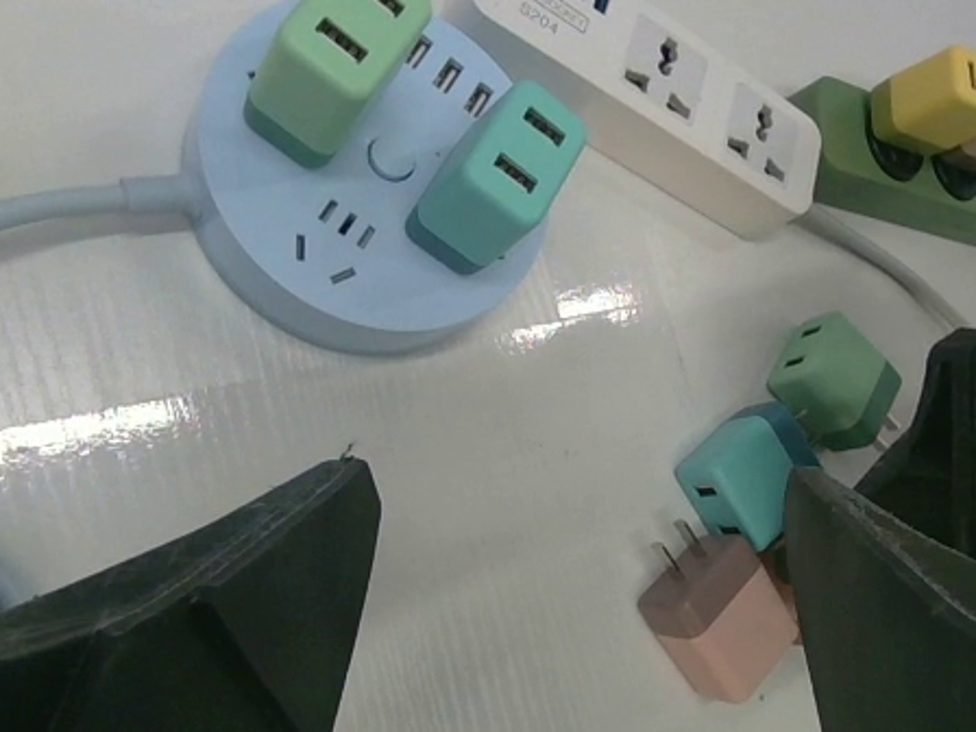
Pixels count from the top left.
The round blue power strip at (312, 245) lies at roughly 237 mm from the camera.
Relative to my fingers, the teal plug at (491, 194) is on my left.
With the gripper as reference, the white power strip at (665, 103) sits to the right.
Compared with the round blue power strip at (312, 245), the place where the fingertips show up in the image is lower.
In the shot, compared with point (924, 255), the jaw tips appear lower.
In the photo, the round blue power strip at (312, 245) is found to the left of the gripper.
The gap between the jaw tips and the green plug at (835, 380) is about 216 mm.
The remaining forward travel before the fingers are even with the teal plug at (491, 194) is 93 mm.
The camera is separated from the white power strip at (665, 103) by 315 mm.
